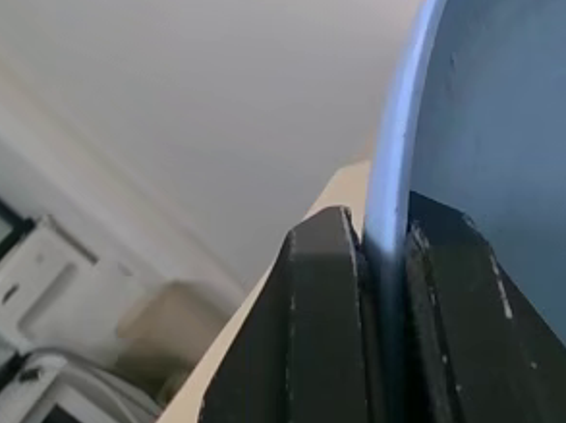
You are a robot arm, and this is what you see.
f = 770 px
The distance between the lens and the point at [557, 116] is 138 millimeters.
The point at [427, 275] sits 74 millimeters from the camera.
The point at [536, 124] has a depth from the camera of 134 millimeters.
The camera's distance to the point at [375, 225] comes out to 83 millimeters.
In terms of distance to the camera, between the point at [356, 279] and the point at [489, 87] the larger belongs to the point at [489, 87].
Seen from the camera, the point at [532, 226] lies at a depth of 130 millimeters.
